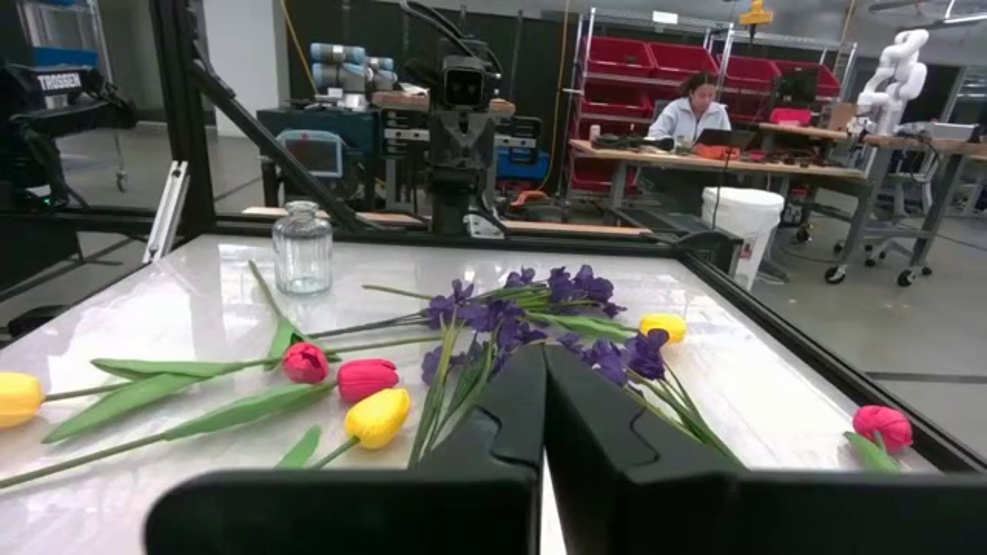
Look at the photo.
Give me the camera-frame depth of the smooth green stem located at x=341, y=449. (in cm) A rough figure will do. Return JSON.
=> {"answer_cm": 32}
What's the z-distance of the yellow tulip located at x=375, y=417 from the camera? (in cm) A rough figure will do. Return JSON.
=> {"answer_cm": 32}
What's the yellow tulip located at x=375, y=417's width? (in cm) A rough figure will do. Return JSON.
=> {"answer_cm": 3}
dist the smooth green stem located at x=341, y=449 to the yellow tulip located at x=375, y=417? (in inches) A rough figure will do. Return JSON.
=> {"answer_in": 1}
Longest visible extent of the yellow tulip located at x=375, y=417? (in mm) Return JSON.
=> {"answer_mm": 45}
